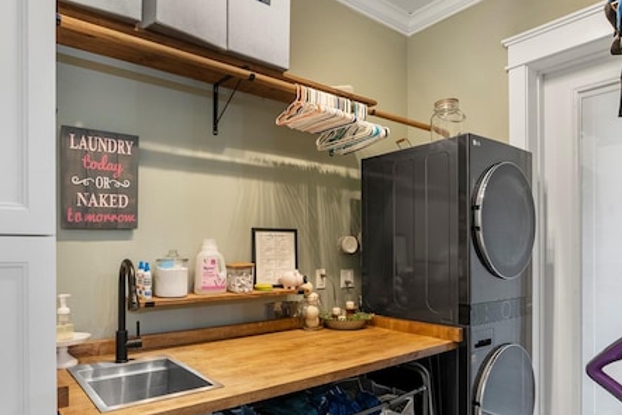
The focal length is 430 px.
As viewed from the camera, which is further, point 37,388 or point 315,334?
point 315,334

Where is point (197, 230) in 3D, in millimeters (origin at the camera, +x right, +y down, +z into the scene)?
(-536, 108, 1982)

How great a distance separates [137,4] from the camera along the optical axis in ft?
5.17

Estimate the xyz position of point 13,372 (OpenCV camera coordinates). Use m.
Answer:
(-0.72, 0.40, 0.95)

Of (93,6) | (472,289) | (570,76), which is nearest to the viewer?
(93,6)

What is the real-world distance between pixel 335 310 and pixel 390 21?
196 cm

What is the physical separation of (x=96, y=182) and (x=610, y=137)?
253cm

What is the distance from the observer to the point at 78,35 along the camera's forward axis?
4.98 feet

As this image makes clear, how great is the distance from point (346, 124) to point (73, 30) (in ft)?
3.92

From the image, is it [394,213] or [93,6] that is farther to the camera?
[394,213]

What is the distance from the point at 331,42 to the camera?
8.70 feet

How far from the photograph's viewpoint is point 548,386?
2505 mm

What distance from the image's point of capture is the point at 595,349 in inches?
94.3

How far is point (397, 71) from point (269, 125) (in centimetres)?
123

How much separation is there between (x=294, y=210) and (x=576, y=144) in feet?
5.13

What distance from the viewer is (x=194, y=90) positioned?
2.02 metres

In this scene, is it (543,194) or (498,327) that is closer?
(498,327)

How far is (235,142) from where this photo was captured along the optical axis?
7.09ft

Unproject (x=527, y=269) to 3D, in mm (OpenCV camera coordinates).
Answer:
(1149, 340, 2429)

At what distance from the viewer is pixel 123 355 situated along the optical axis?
1.53 m

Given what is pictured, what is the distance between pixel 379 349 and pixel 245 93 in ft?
4.52

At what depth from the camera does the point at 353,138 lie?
2.20 m

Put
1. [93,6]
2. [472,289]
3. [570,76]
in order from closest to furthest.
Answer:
[93,6] < [472,289] < [570,76]
